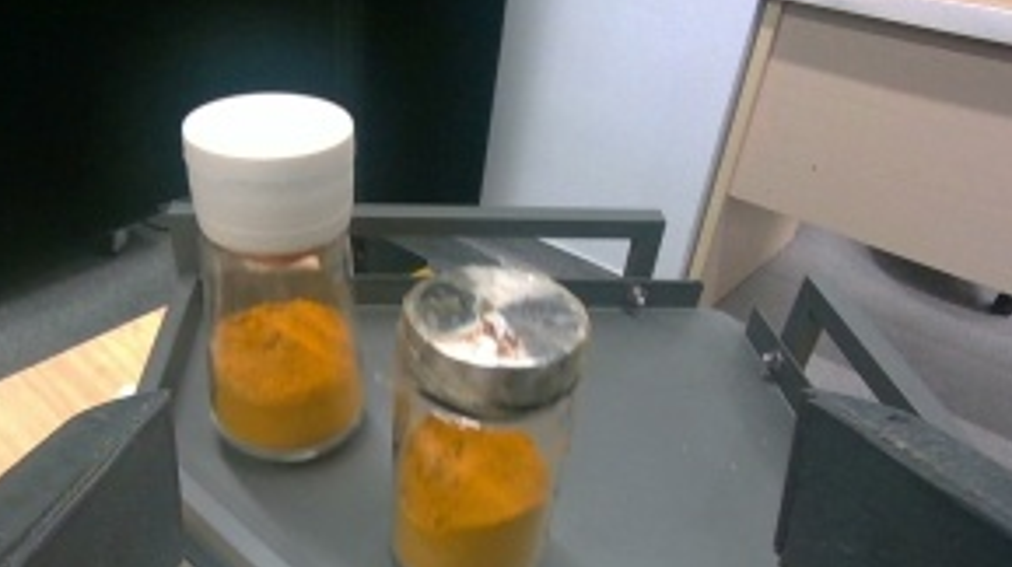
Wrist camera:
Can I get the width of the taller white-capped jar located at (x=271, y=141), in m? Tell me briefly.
Close to 0.053 m.
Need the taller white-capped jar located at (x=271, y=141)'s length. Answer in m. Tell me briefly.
About 0.139 m.
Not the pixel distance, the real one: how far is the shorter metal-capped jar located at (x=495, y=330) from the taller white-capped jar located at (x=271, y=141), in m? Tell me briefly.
approx 0.096 m
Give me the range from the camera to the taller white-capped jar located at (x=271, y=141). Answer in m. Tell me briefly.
About 0.244 m from the camera.
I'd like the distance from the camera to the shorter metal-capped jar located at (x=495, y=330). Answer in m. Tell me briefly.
0.219 m or so.
